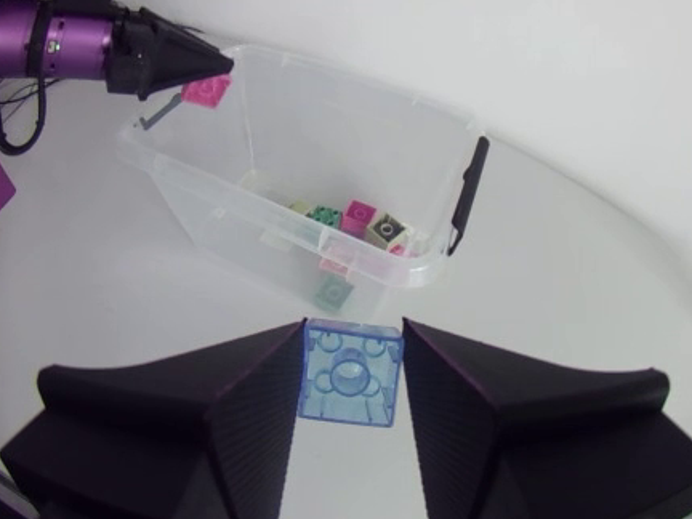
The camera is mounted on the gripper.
Q: please estimate depth for pixel (x=617, y=258)
Answer in centimeters. Digits only.
A: 44.6
Q: camera to the light blue brick at (x=350, y=377) distance pls
Answer in centimeters. Digits only.
A: 10.4
Q: Could you figure out which of pixel (x=164, y=127) and pixel (x=523, y=173) is farther away?
A: pixel (x=523, y=173)
Q: Based on this photo, what's the distance between the light blue brick at (x=350, y=377) and pixel (x=577, y=301) in centimeters? Digits only.
A: 42.3
